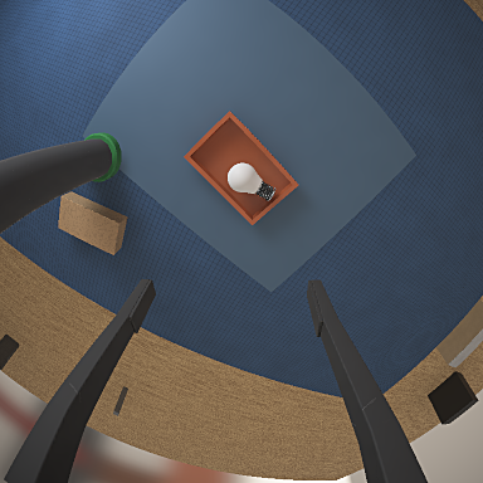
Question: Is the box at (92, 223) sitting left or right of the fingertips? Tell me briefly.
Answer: The box at (92, 223) is positioned to the gripper's left.

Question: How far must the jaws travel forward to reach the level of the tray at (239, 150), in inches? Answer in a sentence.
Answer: Counting only the direction the gripper points, the tray at (239, 150) is ahead of the jaw tips by 13.1in.

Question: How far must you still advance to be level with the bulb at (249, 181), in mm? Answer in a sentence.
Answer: The approach-axis offset between the TCP and the bulb at (249, 181) is 287mm.

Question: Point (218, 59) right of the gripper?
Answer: no

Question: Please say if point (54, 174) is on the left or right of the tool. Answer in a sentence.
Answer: From the hand's current position, point (54, 174) is to the left.

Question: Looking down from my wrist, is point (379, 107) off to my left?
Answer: no

